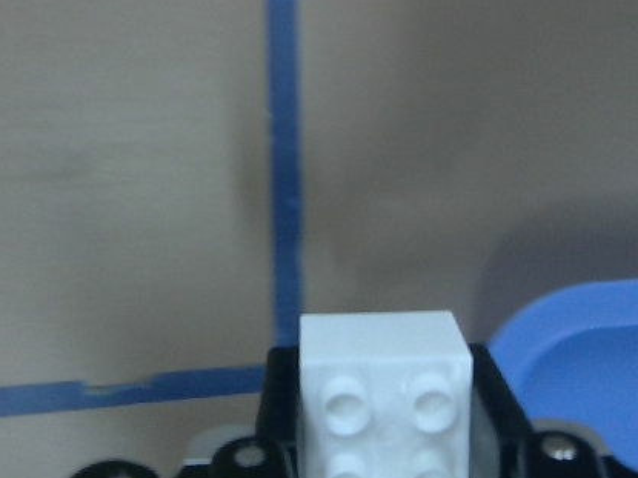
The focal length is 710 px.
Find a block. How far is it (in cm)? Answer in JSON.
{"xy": [385, 377], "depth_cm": 13.8}
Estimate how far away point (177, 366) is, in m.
0.24
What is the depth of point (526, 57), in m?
0.23
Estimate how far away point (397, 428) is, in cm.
13.9
